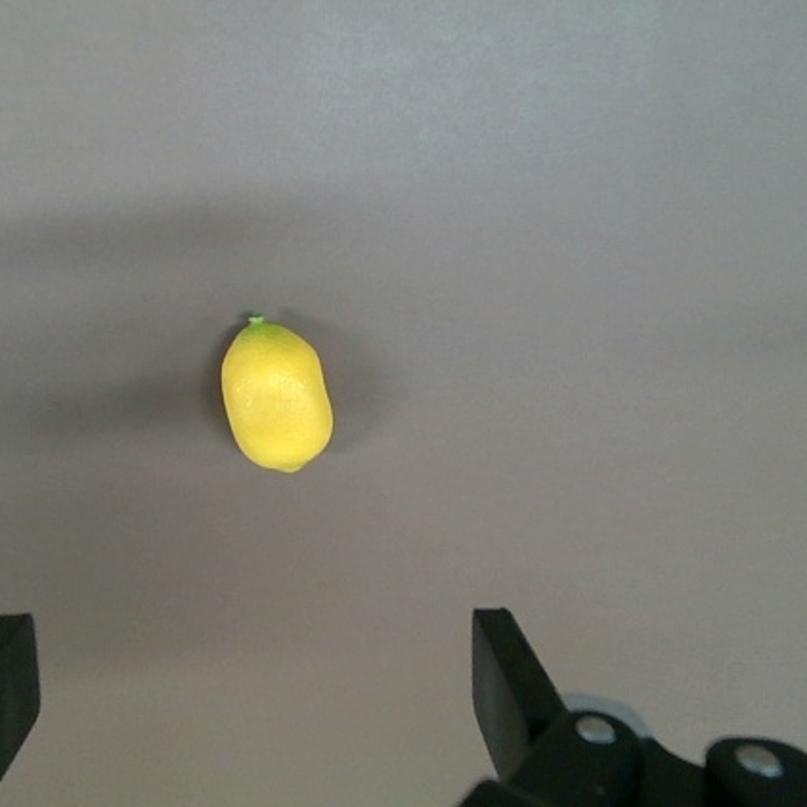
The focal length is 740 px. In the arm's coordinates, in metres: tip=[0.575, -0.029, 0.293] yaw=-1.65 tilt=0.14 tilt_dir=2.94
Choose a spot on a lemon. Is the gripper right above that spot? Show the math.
Lemon: at (276, 404)
Spot straight below the gripper: (289, 335)
Offset right in the picture ≈ -0.007 m
Offset up in the picture ≈ -0.033 m
Picture right, in the arm's axes = (cos(yaw), sin(yaw)) = (cos(-1.65), sin(-1.65)) = (-0.079, -0.997)
Picture up, in the arm's axes = (-sin(yaw), cos(yaw)) = (0.997, -0.079)
Move = offset right * picture right + offset up * picture up = -0.007 * (-0.079, -0.997) + (-0.033) * (0.997, -0.079) = (-0.032, 0.010) m
New position = tip + move = (0.575, -0.029) + (-0.032, 0.010) = (0.543, -0.019) m
Length of the move = sqrt((-0.032)^2 + 0.010^2) = 0.034 m
Lined up (within 0.02 m)? 0.034 >= 0.02, so no
